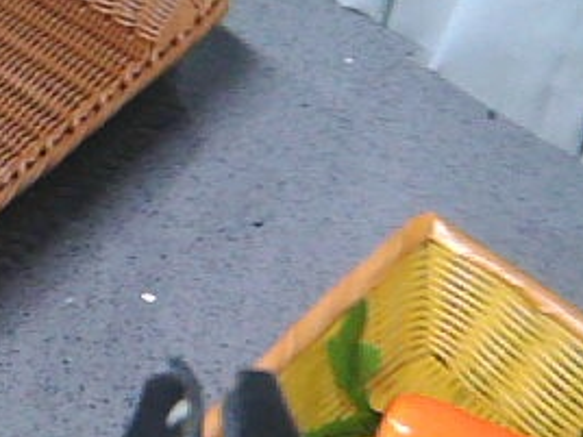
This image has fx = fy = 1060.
Of the spot at pixel 225,57 and the spot at pixel 536,405, which has the smaller depth? spot at pixel 536,405
How far from the camera would you say the spot at pixel 236,125 is (cm)? Number only. 67.1
I'd like the distance from the camera to the spot at pixel 51,375. Report lengths in cm. Number only. 54.3
